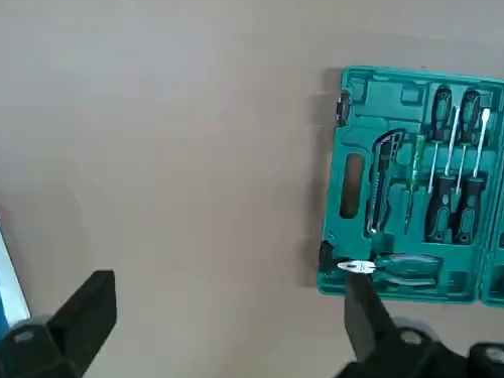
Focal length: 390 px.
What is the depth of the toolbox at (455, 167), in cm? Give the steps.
Real span ≈ 35.4 cm
Endpoints: (445, 301), (462, 75)
Span in pixels = √((462 - 445)² + (301 - 75)²) = 227 px
Depth = focal length × real span / span in pixels = 390 × 35.4 / 227 = 60.8 cm
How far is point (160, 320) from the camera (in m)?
0.656
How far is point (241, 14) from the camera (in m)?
0.577
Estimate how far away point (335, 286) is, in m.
0.614
